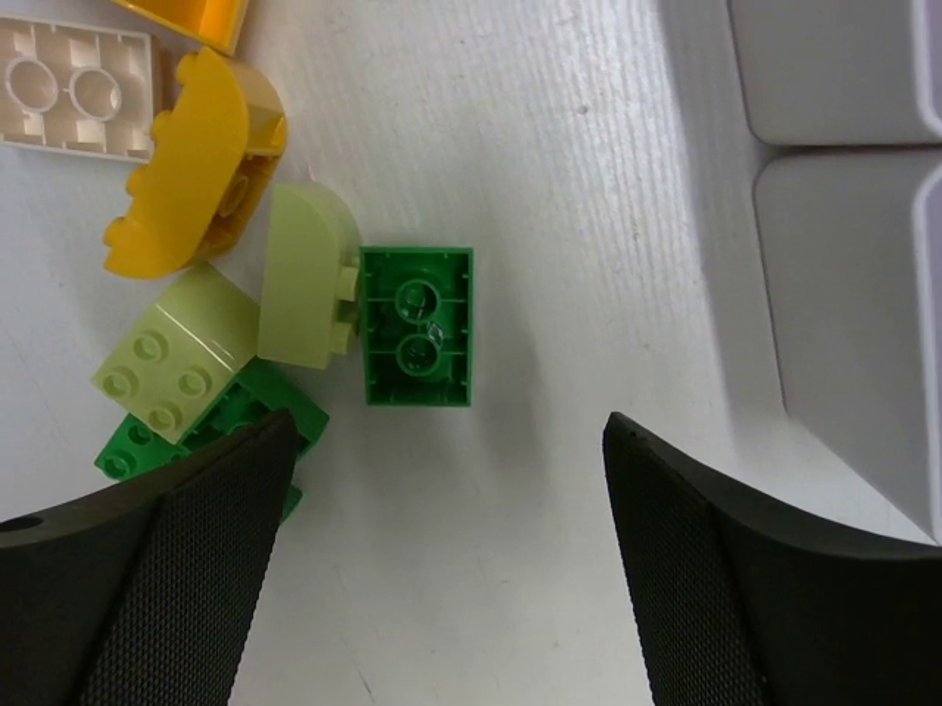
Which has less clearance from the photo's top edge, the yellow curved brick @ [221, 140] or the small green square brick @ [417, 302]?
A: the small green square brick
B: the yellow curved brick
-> B
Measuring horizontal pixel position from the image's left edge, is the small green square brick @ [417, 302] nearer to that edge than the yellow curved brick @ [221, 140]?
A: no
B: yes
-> A
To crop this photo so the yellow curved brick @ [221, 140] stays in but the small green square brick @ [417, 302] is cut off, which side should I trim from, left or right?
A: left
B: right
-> B
